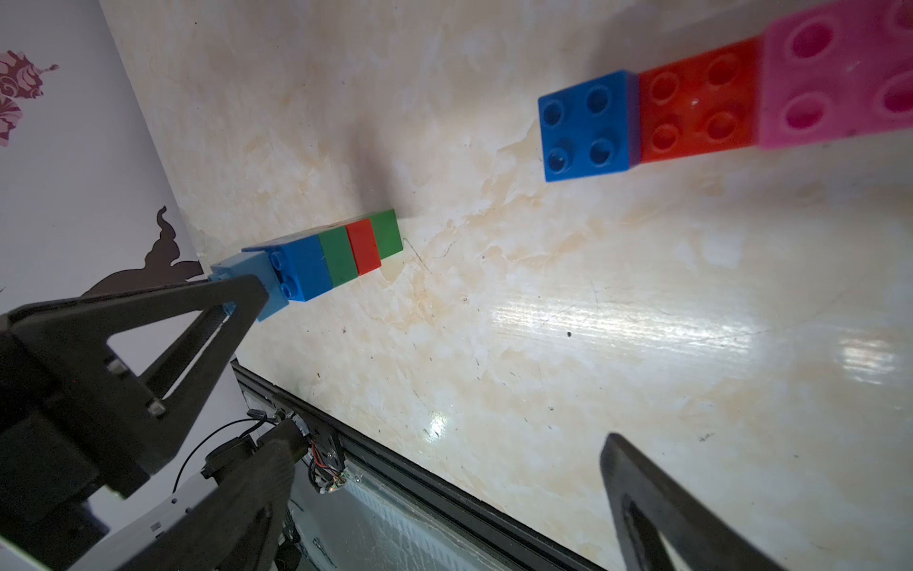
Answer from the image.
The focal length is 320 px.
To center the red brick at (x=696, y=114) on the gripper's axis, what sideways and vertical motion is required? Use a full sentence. In the end effector's frame, pointing the fingers straight at the red brick at (x=696, y=114) calls for a shift of 8.9 cm to the right and 8.5 cm up.
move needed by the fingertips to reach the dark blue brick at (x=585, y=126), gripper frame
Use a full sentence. To land the fingertips on the dark blue brick at (x=585, y=126), translate the gripper 5.1 cm to the right, 8.1 cm up and 6.9 cm forward.
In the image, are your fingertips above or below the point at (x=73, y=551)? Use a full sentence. In the image, the fingertips are above the point at (x=73, y=551).
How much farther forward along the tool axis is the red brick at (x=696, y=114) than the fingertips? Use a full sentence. The forward offset of the red brick at (x=696, y=114) from the gripper's fingertips along the approach axis is 6.4 cm.
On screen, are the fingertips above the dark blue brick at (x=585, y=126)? No.
